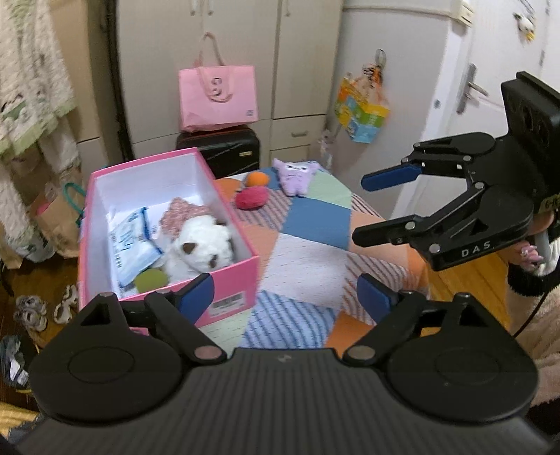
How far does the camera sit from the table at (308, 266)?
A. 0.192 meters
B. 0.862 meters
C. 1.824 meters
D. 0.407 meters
D. 0.407 meters

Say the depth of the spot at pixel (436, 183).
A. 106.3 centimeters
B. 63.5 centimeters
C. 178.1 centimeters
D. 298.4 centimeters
A. 106.3 centimeters

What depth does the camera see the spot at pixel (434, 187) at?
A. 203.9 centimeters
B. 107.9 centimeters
B. 107.9 centimeters

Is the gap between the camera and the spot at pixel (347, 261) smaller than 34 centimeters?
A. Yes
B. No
B. No

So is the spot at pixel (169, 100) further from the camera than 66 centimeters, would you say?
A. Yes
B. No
A. Yes

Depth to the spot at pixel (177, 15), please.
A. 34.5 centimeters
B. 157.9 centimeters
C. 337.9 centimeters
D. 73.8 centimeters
D. 73.8 centimeters

